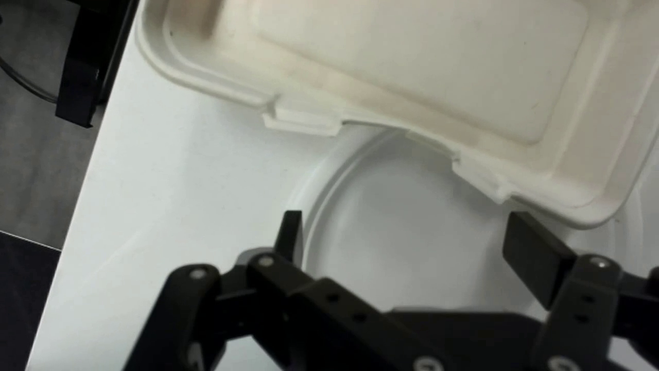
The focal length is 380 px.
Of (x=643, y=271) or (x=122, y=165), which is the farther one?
(x=643, y=271)

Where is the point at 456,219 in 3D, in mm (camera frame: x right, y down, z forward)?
(77, 20, 233)

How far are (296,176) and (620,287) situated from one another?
15.3 cm

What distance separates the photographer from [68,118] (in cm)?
88.1

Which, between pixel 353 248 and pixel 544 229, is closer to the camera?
pixel 544 229

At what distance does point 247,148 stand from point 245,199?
0.03 meters

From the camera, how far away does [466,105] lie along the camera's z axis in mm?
203

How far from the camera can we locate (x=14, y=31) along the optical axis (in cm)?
92.6

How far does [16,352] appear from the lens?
1.14 metres

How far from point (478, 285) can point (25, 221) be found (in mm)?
1258

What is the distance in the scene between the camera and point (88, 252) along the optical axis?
0.708 feet

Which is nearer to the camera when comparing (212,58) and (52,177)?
(212,58)

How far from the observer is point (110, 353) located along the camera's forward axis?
0.23 m

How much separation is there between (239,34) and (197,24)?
2.8 cm

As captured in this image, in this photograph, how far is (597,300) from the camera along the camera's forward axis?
91 mm

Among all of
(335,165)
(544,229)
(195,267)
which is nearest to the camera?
(195,267)

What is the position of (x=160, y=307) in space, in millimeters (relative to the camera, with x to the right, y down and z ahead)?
(-43, 30, 94)

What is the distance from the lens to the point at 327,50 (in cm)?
19.8

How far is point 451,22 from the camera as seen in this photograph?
0.20 m

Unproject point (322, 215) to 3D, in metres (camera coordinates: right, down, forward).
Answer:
(-0.006, 0.016, 0.214)

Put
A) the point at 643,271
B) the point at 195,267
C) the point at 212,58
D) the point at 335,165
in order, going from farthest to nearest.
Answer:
1. the point at 643,271
2. the point at 335,165
3. the point at 212,58
4. the point at 195,267

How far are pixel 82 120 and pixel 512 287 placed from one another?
38.54 inches

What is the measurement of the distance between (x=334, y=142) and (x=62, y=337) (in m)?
0.20
